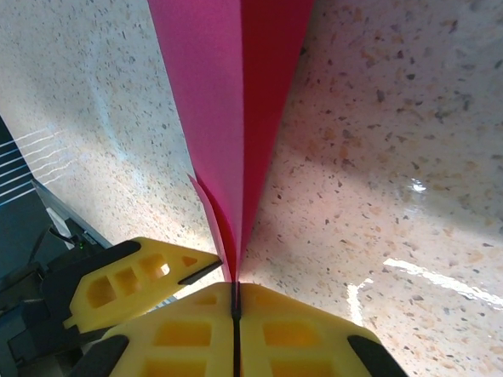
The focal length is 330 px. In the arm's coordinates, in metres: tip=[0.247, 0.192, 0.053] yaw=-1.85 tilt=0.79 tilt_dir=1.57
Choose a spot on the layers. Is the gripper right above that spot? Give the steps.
Layers: at (231, 95)
Going straight down, the gripper lands at: (328, 212)
Gap right in the picture ≈ -0.035 m
Gap up in the picture ≈ 0.039 m
Picture right, in the arm's axes = (cos(yaw), sin(yaw)) = (cos(-1.85), sin(-1.85)) = (-0.276, -0.961)
Picture up, in the arm's axes = (-sin(yaw), cos(yaw)) = (0.961, -0.276)
Move = gap right * picture right + gap up * picture up = -0.035 * (-0.276, -0.961) + 0.039 * (0.961, -0.276) = (0.047, 0.023) m
Goal = tip + move = (0.247, 0.192) + (0.047, 0.023) = (0.294, 0.215) m
Distance to move = sqrt(0.047^2 + 0.023^2) = 0.052 m
Lined up (within 0.02 m)? 0.052 >= 0.02, so no
